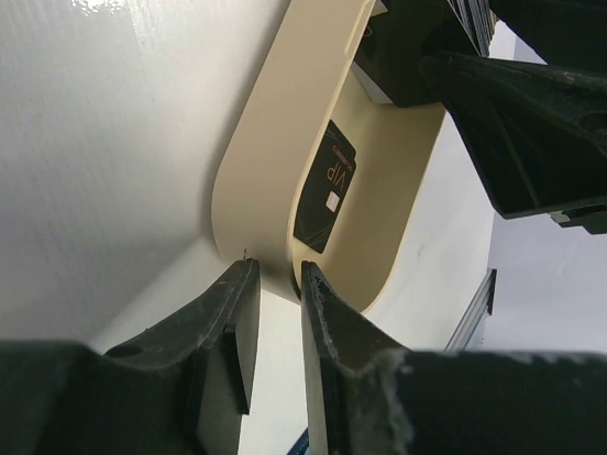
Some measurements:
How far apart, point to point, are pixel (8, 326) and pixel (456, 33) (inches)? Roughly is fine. 7 in
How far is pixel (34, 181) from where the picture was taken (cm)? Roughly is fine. 11 cm
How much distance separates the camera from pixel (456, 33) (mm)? 176 mm
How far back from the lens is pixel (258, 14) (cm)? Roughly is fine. 16 cm
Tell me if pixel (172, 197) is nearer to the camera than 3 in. No
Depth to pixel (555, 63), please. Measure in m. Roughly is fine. 0.20 m
